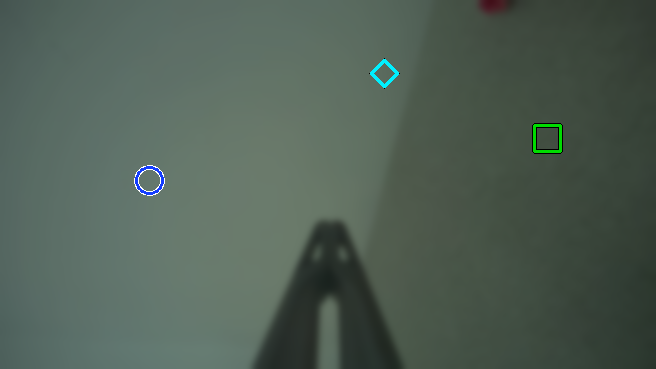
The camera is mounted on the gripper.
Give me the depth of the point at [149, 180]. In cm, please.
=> 55.1
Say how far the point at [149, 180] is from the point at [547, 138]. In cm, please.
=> 65.7
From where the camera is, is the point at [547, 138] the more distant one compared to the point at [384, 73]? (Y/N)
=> N.
